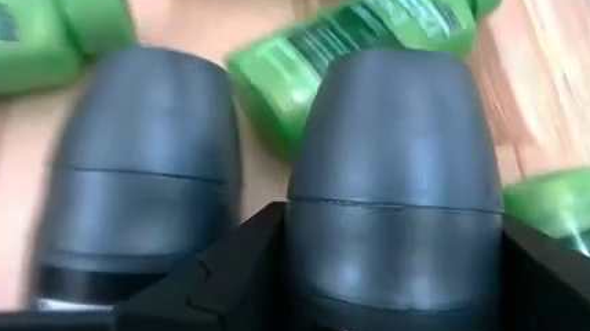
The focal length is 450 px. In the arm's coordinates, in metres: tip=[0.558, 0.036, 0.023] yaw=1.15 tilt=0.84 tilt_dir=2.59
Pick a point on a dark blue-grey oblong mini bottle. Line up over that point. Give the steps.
Dark blue-grey oblong mini bottle: pixel (396, 173)
Spot straight below the gripper: (380, 223)
Gap right in the picture ~ -0.005 m, after correcting for the viewing angle (in raw pixels, the point is right of the landing spot)
Gap up in the picture ~ -0.001 m
Picture right, in the arm's axes = (cos(yaw), sin(yaw)) = (cos(1.15), sin(1.15)) = (0.408, 0.913)
Picture up, in the arm's axes = (-sin(yaw), cos(yaw)) = (-0.913, 0.408)
Move = gap right * picture right + gap up * picture up = -0.005 * (0.408, 0.913) + (-0.001) * (-0.913, 0.408) = (-0.001, -0.005) m
New position = tip + move = (0.558, 0.036) + (-0.001, -0.005) = (0.557, 0.031) m
Length of the move = sqrt((-0.001)**2 + (-0.005)**2) = 0.005 m
Lined up before the move (within 0.02 m)? 0.005 < 0.02, so yes
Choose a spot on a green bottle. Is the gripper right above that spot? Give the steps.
Green bottle: pixel (360, 28)
Spot straight below the gripper: (380, 223)
Gap right in the picture ~ -0.004 m
Gap up in the picture ~ 0.061 m
Picture right, in the arm's axes = (cos(yaw), sin(yaw)) = (cos(1.15), sin(1.15)) = (0.408, 0.913)
Picture up, in the arm's axes = (-sin(yaw), cos(yaw)) = (-0.913, 0.408)
Move = gap right * picture right + gap up * picture up = -0.004 * (0.408, 0.913) + 0.061 * (-0.913, 0.408) = (-0.057, 0.021) m
New position = tip + move = (0.558, 0.036) + (-0.057, 0.021) = (0.501, 0.057) m
Length of the move = sqrt((-0.057)**2 + 0.021**2) = 0.061 m
Lined up (within 0.02 m)? 0.061 >= 0.02, so no
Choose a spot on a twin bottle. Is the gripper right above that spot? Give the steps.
Twin bottle: pixel (145, 166)
Spot straight below the gripper: (380, 223)
Gap right in the picture ~ -0.053 m
Gap up in the picture ~ 0.007 m
Picture right, in the arm's axes = (cos(yaw), sin(yaw)) = (cos(1.15), sin(1.15)) = (0.408, 0.913)
Picture up, in the arm's axes = (-sin(yaw), cos(yaw)) = (-0.913, 0.408)
Move = gap right * picture right + gap up * picture up = -0.053 * (0.408, 0.913) + 0.007 * (-0.913, 0.408) = (-0.028, -0.046) m
New position = tip + move = (0.558, 0.036) + (-0.028, -0.046) = (0.530, -0.010) m
Length of the move = sqrt((-0.028)**2 + (-0.046)**2) = 0.054 m
Lined up (within 0.02 m)? 0.054 >= 0.02, so no
